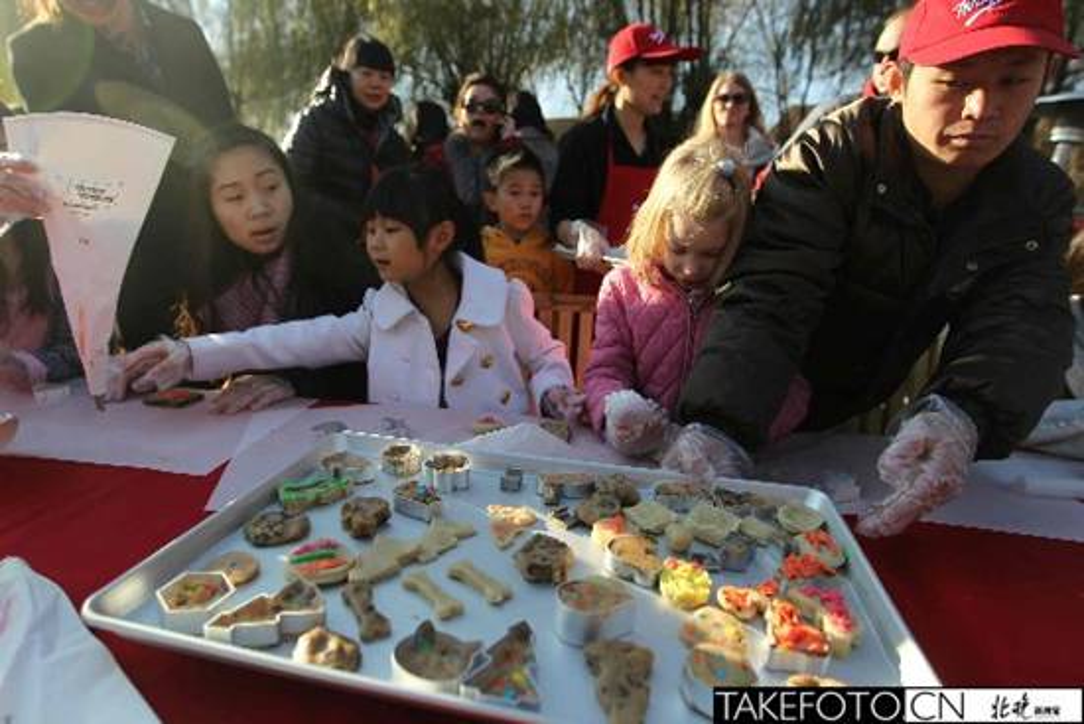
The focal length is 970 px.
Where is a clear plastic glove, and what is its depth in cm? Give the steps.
Location: (923, 466)
Edges: (876, 535), (958, 409)
Apparent size = √((958 − 876)² + (535 − 409)²) = 150 px
Real size ≈ 17.1 cm
Distance from the camera = focal length × real size / apparent size = 970 × 17.1 / 150 = 110.6 cm
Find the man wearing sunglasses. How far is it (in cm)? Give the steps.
Location: (475, 139)
Edges: (475, 221), (481, 73)
Apparent size = √((481 − 475)² + (221 − 73)²) = 148 px
Real size ≈ 45.6 cm
Distance from the camera = focal length × real size / apparent size = 970 × 45.6 / 148 = 298.9 cm
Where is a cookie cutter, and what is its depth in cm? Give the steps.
Location: (198, 610)
Edges: (162, 620), (227, 577)
Apparent size = √((227 − 162)² + (620 − 577)²) = 78 px
Real size ≈ 7.0 cm
Distance from the camera = focal length × real size / apparent size = 970 × 7.0 / 78 = 87.1 cm
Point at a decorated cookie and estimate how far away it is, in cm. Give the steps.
Location: (432, 659)
Edges: (393, 659), (474, 659)
Apparent size = 474 − 393 = 81 px
Real size ≈ 6.9 cm
Distance from the camera = focal length × real size / apparent size = 970 × 6.9 / 81 = 82.6 cm
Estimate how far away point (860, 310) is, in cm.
132.4
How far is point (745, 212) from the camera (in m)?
1.353
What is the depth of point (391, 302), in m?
1.598
